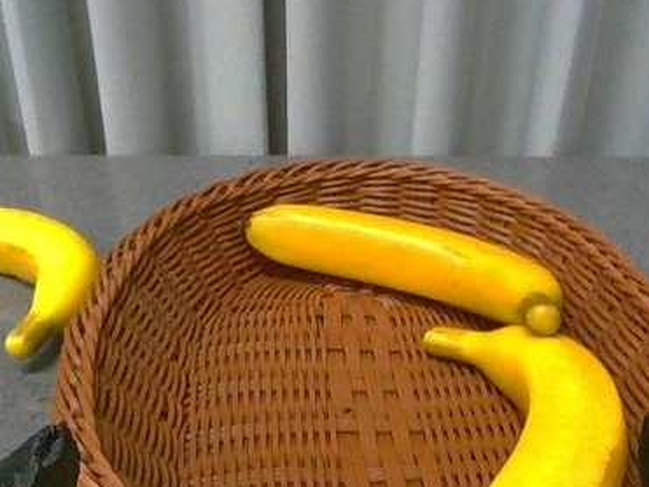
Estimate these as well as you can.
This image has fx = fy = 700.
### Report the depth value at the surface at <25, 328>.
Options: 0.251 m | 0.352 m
0.352 m

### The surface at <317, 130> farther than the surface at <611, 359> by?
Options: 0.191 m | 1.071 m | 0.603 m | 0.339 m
0.339 m

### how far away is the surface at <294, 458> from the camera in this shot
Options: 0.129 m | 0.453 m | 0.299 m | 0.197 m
0.299 m

